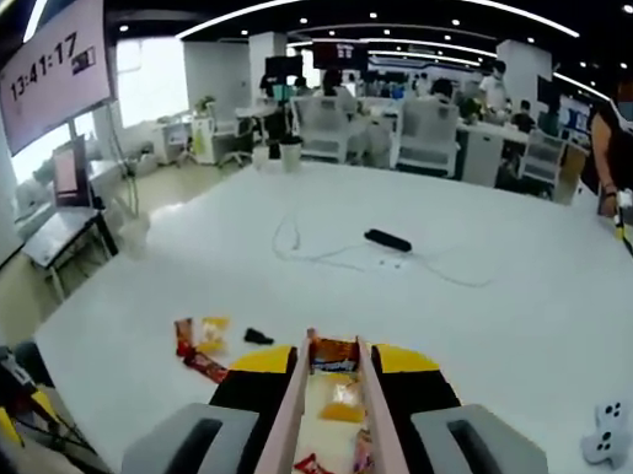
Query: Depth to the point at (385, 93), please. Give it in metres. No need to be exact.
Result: 5.09
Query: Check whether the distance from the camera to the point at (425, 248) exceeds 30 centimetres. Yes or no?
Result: yes
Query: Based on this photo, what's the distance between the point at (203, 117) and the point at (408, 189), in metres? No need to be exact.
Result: 3.65
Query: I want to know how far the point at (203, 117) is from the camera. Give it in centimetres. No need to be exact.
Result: 339
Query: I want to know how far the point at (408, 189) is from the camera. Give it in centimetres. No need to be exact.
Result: 85
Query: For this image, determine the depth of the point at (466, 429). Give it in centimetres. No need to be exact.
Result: 4
